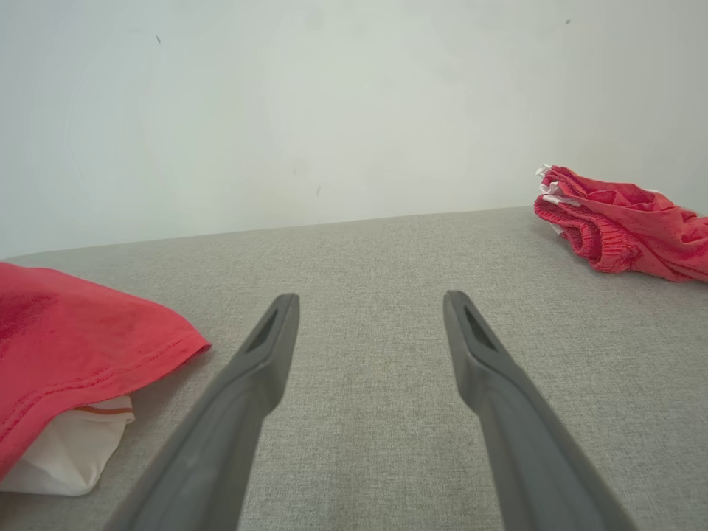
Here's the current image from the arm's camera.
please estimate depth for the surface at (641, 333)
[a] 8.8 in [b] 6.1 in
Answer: a
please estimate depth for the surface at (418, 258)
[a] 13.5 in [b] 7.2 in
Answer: a
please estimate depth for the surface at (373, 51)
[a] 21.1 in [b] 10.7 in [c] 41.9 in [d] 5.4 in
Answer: a
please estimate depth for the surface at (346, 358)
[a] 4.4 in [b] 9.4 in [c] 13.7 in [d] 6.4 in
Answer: b
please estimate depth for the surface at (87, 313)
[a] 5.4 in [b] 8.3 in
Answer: b
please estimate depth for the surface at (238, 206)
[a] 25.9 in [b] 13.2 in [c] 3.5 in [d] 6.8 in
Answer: a
